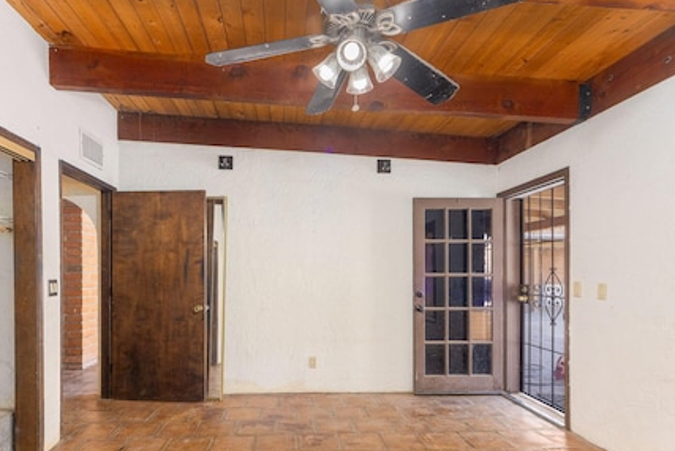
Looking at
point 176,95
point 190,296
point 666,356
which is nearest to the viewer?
point 666,356

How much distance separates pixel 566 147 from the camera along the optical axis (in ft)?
12.1

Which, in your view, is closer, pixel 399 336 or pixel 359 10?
pixel 359 10

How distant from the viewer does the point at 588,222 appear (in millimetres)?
3399

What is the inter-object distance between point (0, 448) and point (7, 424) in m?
0.14

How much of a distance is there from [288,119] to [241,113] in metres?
0.44

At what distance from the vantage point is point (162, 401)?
4191 mm

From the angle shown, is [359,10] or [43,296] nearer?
[359,10]

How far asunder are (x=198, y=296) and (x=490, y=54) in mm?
3110

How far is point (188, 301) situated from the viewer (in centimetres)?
425

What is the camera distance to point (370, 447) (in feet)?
10.3

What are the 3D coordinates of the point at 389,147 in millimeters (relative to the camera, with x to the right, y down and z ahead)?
(527, -766, 4699)

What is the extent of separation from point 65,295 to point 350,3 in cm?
540

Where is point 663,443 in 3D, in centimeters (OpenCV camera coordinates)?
(192, 128, 262)

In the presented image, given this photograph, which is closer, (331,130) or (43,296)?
(43,296)

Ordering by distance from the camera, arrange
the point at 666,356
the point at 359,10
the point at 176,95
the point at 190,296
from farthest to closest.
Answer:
the point at 190,296, the point at 176,95, the point at 666,356, the point at 359,10

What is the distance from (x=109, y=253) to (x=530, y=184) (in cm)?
389

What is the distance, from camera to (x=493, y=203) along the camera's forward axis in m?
4.61

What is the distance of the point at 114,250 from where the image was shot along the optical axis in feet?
14.2

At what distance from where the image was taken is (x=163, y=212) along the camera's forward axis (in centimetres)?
434

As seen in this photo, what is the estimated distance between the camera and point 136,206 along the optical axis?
14.3 feet

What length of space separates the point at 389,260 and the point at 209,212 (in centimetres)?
190

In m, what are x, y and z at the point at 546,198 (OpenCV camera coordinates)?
(2.86, -0.36, 6.33)
